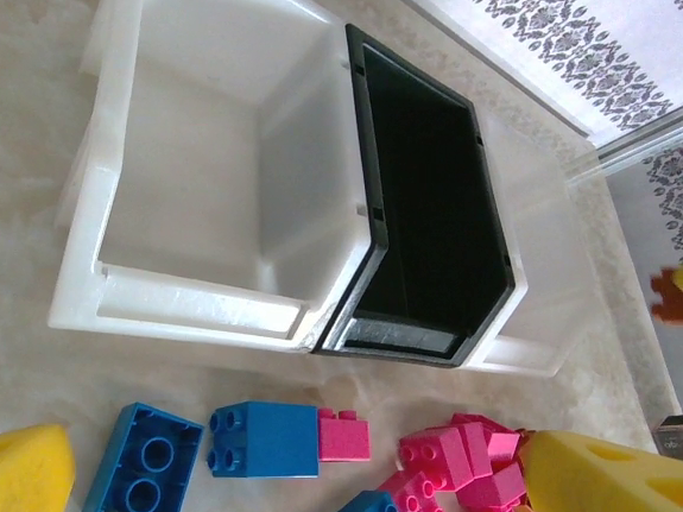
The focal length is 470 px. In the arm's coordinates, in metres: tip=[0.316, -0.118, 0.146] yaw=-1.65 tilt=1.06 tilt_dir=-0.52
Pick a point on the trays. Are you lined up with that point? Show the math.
Trays: at (185, 304)
Where the gripper would land, going straight down: (113, 475)
Gap right in the picture ≈ 0.011 m
Gap up in the picture ≈ 0.065 m
Picture right, in the arm's axes = (cos(yaw), sin(yaw)) = (cos(-1.65), sin(-1.65)) = (-0.079, -0.997)
Picture up, in the arm's axes = (-sin(yaw), cos(yaw)) = (0.997, -0.079)
Move = gap right · picture right + gap up · picture up = 0.011 · (-0.079, -0.997) + 0.065 · (0.997, -0.079) = (0.064, -0.016) m
Goal = tip + move = (0.316, -0.118) + (0.064, -0.016) = (0.380, -0.134) m
Length of the move = √(0.064² + (-0.016)²) = 0.066 m
Lined up (within 0.02 m)? 0.066 ≥ 0.02, so no
